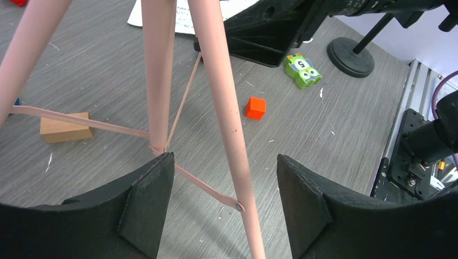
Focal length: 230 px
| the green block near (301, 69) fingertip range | 35.3 cm |
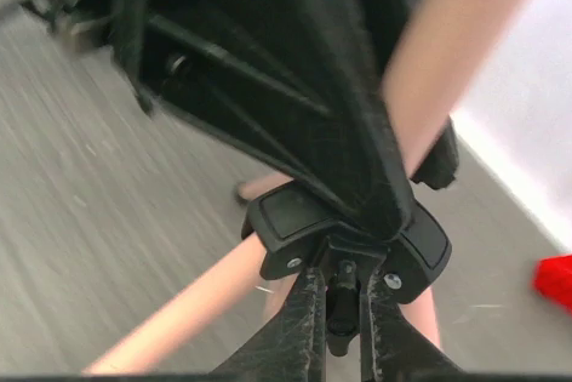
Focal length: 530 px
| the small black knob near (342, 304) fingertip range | 3.1 cm |
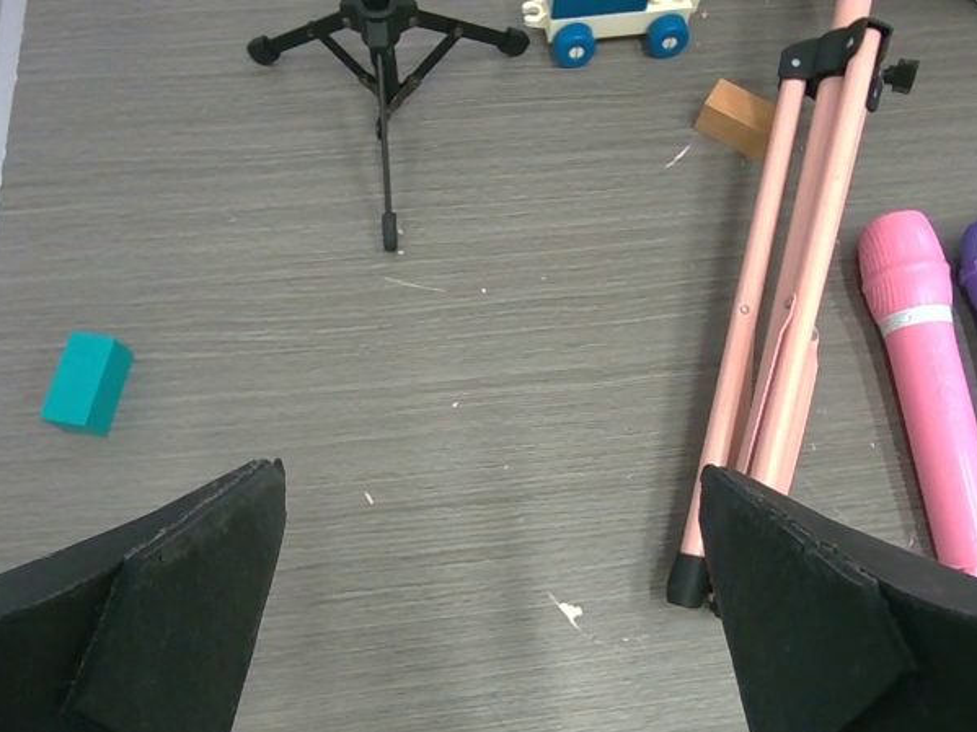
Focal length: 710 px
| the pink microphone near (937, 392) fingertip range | 33.1 cm |
